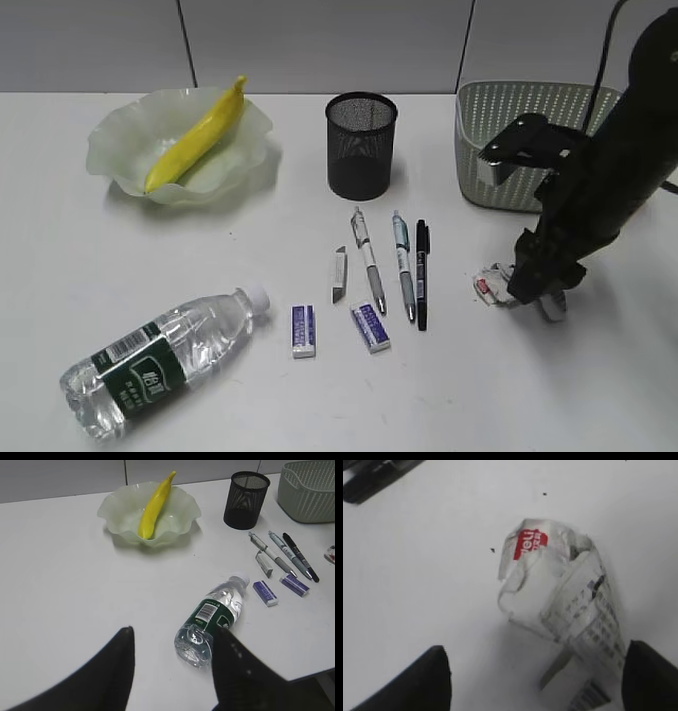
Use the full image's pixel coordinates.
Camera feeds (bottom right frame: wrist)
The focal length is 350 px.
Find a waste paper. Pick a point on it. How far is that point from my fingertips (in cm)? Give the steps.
Where the fingertips would meet: at (537, 671), depth ≈ 12.1 cm
Waste paper: at (561, 605), depth ≈ 15.9 cm
Ahead = object depth - fingertip depth = 15.9 - 12.1 = 3.8 cm
Right of the fingertips ≈ 1.0 cm
Down from the fingertips ≈ -2.2 cm
Distance = sqrt(ahead^2 + right^2 + down^2) = sqrt(3.8^2 + 1.0^2 + (-2.2)^2) = 4.5 cm
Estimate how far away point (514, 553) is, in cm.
16.1
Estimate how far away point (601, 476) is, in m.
0.15
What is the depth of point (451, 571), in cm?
16.5
